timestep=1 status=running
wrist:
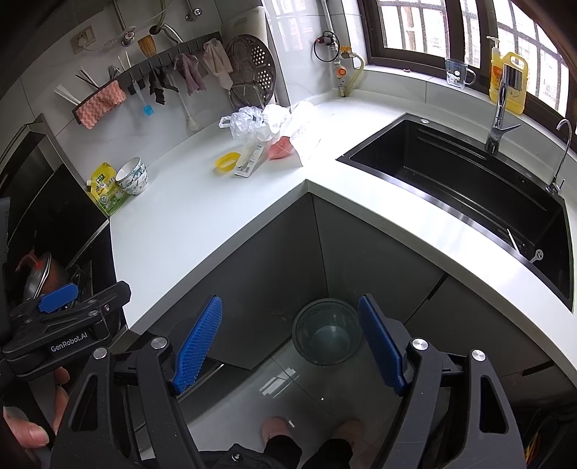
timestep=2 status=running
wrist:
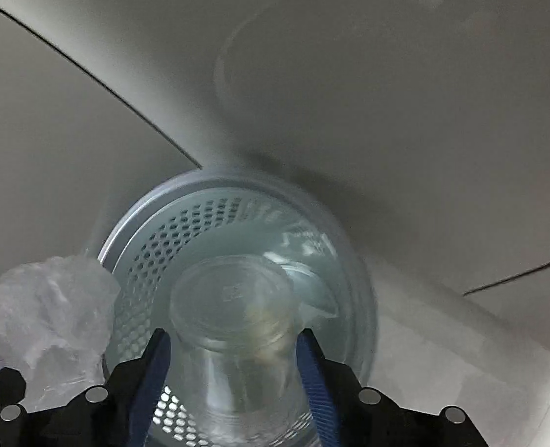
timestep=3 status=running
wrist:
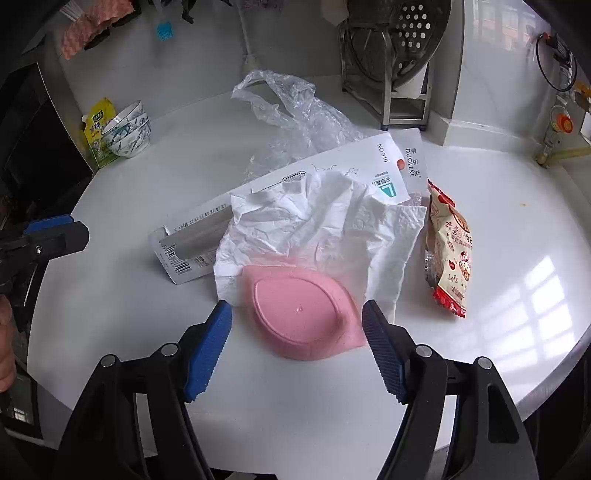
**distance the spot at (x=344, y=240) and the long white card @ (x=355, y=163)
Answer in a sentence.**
The Euclidean distance from the spot at (x=344, y=240) to the long white card @ (x=355, y=163) measures 5.5 cm.

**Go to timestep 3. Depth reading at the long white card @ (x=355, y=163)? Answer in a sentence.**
Seen from the camera, the long white card @ (x=355, y=163) lies at a depth of 14.4 cm.

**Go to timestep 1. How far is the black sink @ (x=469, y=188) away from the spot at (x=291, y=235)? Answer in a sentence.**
The distance from the black sink @ (x=469, y=188) to the spot at (x=291, y=235) is 62.5 cm.

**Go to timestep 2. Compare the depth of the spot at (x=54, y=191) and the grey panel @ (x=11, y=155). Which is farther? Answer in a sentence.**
From the camera's viewpoint, the farther of the spot at (x=54, y=191) and the grey panel @ (x=11, y=155) is the spot at (x=54, y=191).

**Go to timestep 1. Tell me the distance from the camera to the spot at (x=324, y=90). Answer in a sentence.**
The spot at (x=324, y=90) appears at a camera distance of 75.4 cm.

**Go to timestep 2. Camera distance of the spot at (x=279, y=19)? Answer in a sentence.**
Measured from the camera, the spot at (x=279, y=19) is 12.5 cm away.

